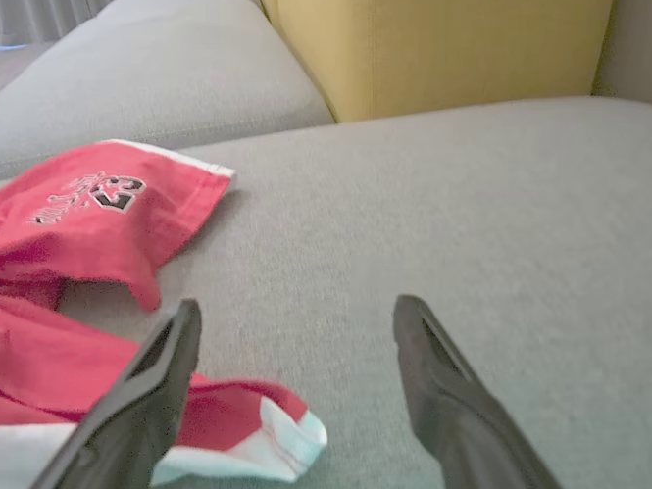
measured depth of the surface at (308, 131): 433 millimetres
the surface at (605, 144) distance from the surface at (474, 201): 131 millimetres
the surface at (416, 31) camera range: 530 millimetres
